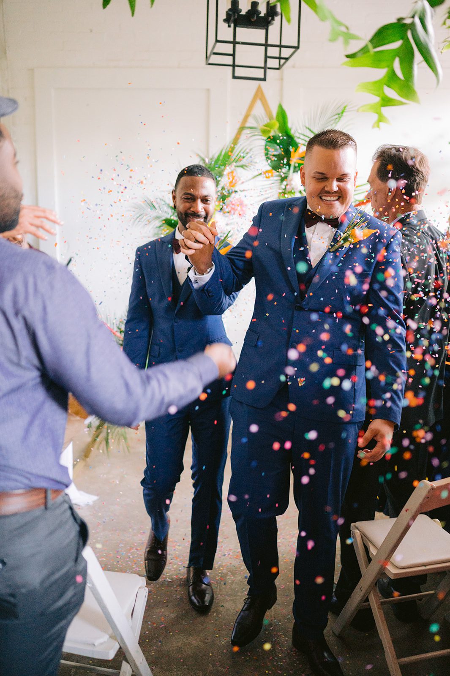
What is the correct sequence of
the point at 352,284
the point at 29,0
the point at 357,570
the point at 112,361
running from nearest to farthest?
the point at 112,361 < the point at 352,284 < the point at 357,570 < the point at 29,0

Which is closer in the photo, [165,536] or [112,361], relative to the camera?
[112,361]

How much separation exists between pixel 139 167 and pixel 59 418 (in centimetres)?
394

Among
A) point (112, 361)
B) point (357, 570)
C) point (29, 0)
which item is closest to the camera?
point (112, 361)

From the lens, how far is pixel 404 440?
7.18 ft

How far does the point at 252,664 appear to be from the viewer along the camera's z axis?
1831 millimetres

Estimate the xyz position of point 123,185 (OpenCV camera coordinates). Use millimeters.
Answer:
(-909, -1369, 4547)

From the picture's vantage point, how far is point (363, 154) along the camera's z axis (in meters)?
4.49

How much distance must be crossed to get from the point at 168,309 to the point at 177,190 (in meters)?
0.59

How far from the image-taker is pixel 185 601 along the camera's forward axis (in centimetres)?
216

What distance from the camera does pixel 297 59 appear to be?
440cm

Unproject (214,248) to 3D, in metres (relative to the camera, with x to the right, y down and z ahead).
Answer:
(-0.04, -0.32, 1.82)

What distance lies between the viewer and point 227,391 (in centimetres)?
217

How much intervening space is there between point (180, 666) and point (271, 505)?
66cm

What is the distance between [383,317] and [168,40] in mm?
3799

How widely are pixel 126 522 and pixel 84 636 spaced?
1.41 meters

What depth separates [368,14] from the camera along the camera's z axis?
4.35 m

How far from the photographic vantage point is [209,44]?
4.51 metres

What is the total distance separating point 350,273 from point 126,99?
3535 millimetres

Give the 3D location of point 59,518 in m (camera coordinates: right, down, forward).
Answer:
(-0.32, 0.35, 0.98)

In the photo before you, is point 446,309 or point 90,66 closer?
point 446,309

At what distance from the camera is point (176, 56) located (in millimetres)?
4371
